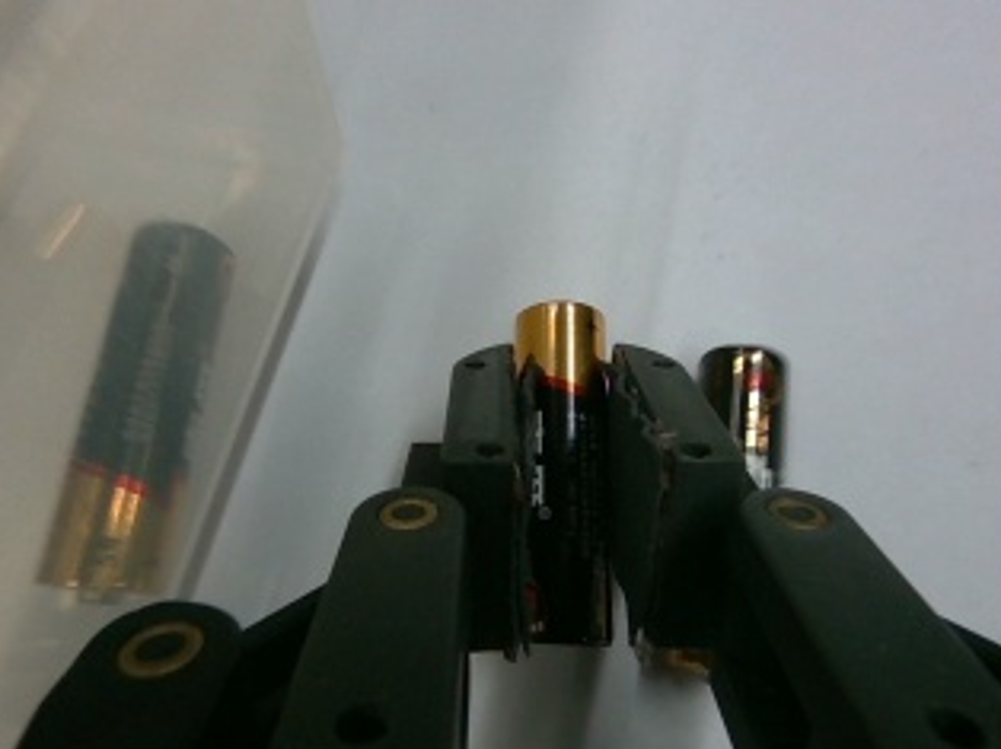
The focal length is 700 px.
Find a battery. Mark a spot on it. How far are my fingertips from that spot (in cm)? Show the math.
Where the fingertips would meet: at (556, 428), depth ≈ 11.4 cm
Battery: at (559, 326), depth ≈ 9.7 cm
Forward = object depth - fingertip depth = 9.7 - 11.4 = -1.7 cm
Right of the fingertips ≈ -0.1 cm
Down from the fingertips ≈ -1.5 cm
Straight-line distance = √(forward² + right² + down²) = √((-1.7)² + (-0.1)² + (-1.5)²) = 2.3 cm
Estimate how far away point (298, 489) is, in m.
0.12
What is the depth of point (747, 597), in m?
0.07
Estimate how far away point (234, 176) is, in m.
0.14
